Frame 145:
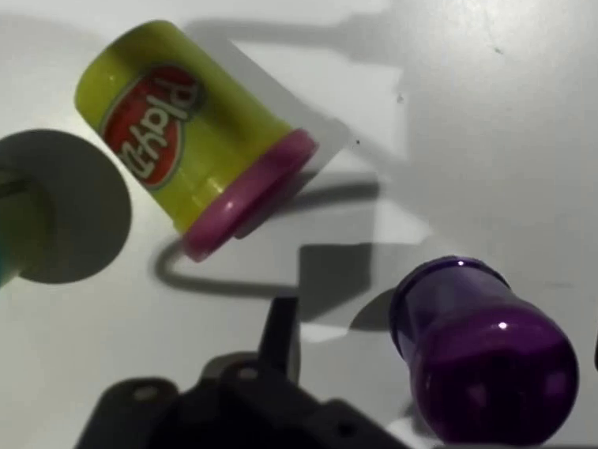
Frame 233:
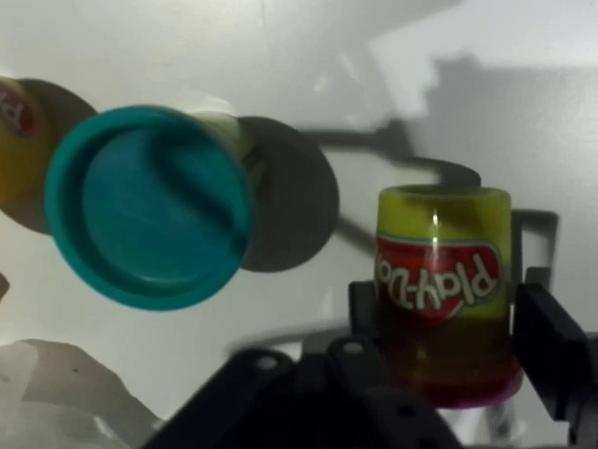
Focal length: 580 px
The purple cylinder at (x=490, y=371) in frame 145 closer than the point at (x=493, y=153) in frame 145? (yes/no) Yes
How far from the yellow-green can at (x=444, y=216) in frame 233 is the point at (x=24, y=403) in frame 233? They're about 0.16m apart.
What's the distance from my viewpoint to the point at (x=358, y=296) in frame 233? The depth is 0.15m.
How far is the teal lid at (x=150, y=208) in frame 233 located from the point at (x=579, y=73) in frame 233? 0.13m or so.
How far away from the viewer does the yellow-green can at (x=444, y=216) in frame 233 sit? 0.15m.
